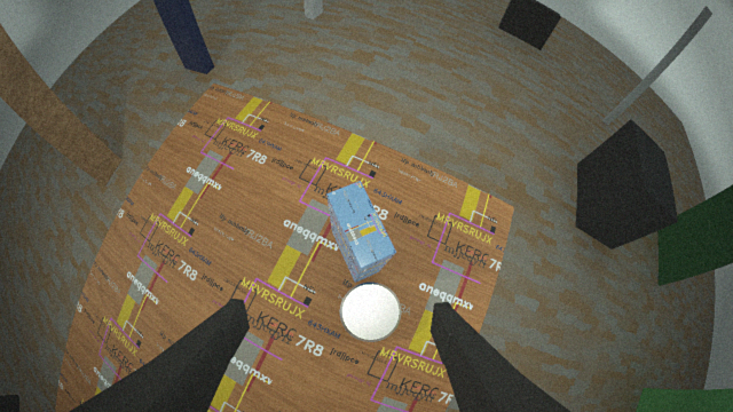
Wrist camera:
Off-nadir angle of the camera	22 degrees
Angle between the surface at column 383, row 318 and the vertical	90 degrees
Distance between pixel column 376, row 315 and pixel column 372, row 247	134 millimeters
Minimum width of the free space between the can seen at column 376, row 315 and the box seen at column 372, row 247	6 millimeters
